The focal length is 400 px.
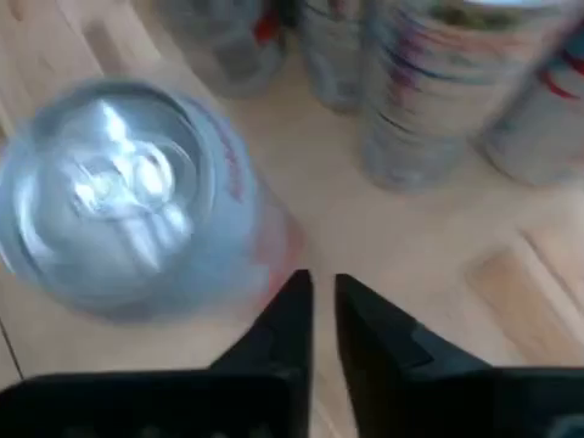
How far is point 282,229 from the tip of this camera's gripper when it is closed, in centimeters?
10.2

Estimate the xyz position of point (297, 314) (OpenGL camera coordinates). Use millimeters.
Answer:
(1, -19, -77)

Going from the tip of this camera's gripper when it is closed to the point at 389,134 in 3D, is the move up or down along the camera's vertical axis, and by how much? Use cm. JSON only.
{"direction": "up", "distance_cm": 4.9}

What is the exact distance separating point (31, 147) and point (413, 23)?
3.82 inches

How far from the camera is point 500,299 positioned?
22.8 centimetres

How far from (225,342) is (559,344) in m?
0.186

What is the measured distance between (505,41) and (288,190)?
139 millimetres

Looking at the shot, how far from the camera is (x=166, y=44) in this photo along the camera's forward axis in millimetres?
294

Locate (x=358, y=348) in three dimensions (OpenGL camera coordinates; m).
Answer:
(0.014, -0.027, -0.082)

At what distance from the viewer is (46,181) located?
0.320 feet

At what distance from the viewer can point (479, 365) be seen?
0.200ft

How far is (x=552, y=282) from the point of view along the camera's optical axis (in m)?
0.226

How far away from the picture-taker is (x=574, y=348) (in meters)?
0.217

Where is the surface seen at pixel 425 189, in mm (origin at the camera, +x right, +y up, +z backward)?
(68, 15, -199)

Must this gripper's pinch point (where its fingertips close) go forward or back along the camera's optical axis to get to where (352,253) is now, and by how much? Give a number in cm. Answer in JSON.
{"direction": "forward", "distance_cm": 9.2}

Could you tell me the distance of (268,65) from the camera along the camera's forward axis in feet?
0.695

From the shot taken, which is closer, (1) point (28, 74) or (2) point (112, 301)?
(2) point (112, 301)

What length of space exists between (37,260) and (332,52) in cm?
13.0

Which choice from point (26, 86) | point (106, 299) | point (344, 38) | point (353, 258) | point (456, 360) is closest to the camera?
point (456, 360)

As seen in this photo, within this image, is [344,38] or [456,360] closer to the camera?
[456,360]

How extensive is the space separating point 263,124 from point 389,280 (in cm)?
10.9

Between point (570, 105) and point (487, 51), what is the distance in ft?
0.220

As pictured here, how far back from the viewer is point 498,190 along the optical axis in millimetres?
197

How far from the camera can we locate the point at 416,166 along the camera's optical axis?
0.162m

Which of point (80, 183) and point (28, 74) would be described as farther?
point (28, 74)

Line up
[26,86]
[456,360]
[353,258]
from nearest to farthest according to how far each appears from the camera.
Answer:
1. [456,360]
2. [353,258]
3. [26,86]

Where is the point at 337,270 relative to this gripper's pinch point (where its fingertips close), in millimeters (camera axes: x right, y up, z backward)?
(12, -8, -92)
